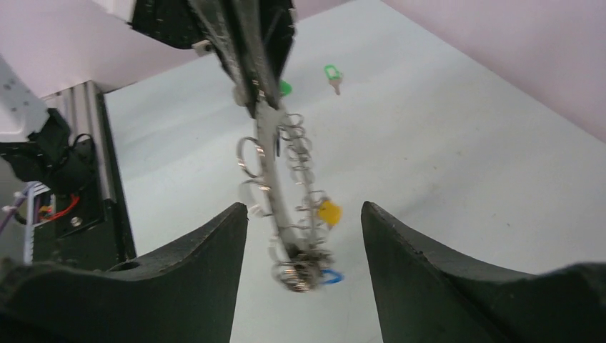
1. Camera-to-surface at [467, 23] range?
Its depth is about 23.7 inches.
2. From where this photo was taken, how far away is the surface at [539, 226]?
It's 16.0 inches away.
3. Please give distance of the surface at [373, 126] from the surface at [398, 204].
It comes to 6.3 inches.
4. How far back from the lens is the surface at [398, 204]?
The depth is 17.6 inches.
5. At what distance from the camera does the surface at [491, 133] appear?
Roughly 19.9 inches from the viewpoint.
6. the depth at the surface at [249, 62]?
Maybe 6.6 inches.
